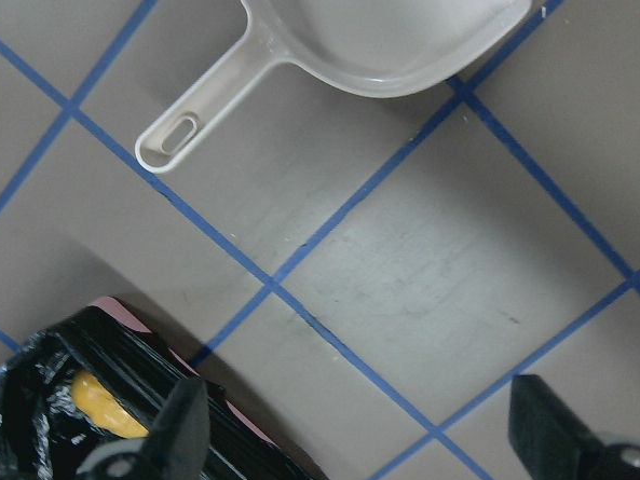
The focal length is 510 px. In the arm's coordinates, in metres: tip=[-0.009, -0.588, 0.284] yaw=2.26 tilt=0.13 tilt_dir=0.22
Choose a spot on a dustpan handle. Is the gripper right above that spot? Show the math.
Dustpan handle: pixel (213, 96)
Going straight down, the gripper lands at: (362, 190)
Error right in the image ≈ -0.110 m
Error up in the image ≈ 0.084 m
Image right, in the arm's axes = (cos(yaw), sin(yaw)) = (cos(2.26), sin(2.26)) = (-0.636, 0.772)
Image up, in the arm's axes = (-sin(yaw), cos(yaw)) = (-0.772, -0.636)
Move = error right × image right + error up × image up = -0.110 × (-0.636, 0.772) + 0.084 × (-0.772, -0.636) = (0.005, -0.138) m
Goal = tip + move = (-0.009, -0.588) + (0.005, -0.138) = (-0.004, -0.726) m
Distance to move = √(0.005² + (-0.138)²) = 0.138 m
Lined up (within 0.02 m)? 0.138 ≥ 0.02, so no
